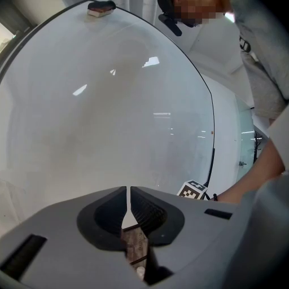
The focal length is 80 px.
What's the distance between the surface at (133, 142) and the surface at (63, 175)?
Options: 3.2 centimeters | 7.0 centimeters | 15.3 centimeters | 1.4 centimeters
15.3 centimeters
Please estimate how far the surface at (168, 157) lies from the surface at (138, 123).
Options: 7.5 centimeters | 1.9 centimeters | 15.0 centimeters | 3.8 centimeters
15.0 centimeters
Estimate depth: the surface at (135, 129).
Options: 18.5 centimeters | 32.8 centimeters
18.5 centimeters
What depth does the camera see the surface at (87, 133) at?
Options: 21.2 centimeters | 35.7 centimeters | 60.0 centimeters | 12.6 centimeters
12.6 centimeters
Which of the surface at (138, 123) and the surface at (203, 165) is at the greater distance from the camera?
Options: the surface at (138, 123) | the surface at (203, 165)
the surface at (203, 165)
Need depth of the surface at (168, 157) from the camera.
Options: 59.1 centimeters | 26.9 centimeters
26.9 centimeters
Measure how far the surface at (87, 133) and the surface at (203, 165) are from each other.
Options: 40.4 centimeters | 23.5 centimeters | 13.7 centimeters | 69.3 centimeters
69.3 centimeters
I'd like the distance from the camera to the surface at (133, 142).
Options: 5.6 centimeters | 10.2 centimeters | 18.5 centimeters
18.5 centimeters
